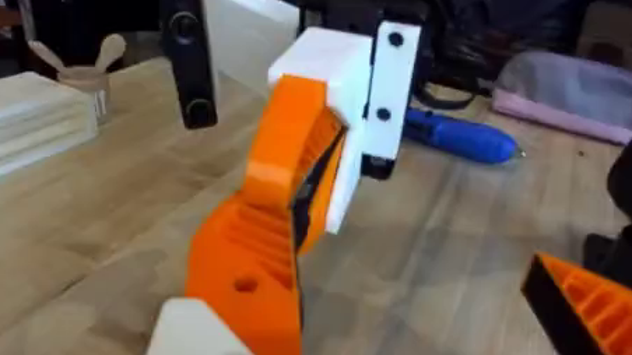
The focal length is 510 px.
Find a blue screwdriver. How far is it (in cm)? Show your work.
Position in the image: (471, 140)
Edge pixels: (459, 156), (468, 122)
Apparent span = sqrt((468 - 459)**2 + (156 - 122)**2) = 35 px
Actual span ~ 4.5 cm
Depth = focal length * actual span / apparent span = 510 * 4.5 / 35 = 65.6 cm
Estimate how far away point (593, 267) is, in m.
0.50
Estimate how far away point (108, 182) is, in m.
0.55
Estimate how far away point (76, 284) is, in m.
0.42
